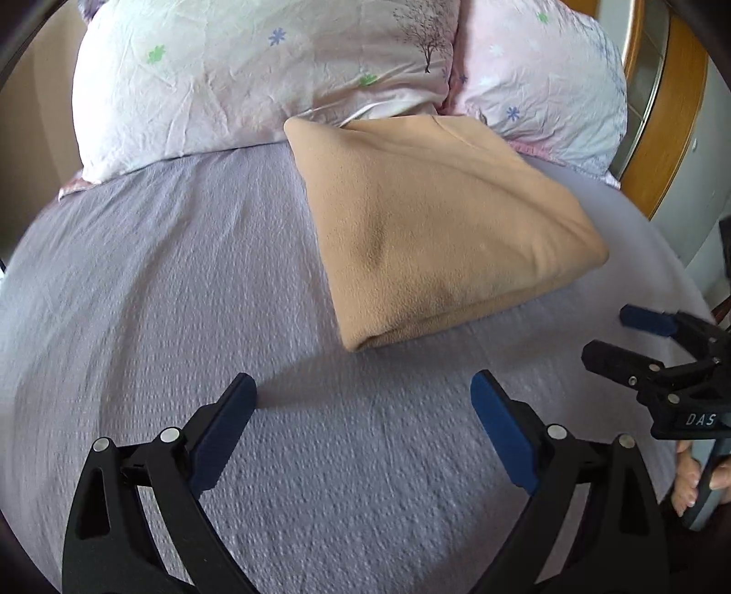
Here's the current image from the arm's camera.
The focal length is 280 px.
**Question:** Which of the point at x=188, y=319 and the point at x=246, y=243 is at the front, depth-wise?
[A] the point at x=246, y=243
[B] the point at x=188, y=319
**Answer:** [B]

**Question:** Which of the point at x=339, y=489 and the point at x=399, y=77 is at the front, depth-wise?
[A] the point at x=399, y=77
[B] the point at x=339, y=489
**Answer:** [B]

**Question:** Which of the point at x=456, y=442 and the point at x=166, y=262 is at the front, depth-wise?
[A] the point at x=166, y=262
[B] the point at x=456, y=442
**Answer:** [B]

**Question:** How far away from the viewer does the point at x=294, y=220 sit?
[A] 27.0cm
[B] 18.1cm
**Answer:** [B]

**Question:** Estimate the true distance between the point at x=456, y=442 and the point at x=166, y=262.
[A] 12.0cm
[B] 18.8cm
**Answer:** [B]

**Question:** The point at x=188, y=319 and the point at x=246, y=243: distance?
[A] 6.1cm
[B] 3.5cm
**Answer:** [A]

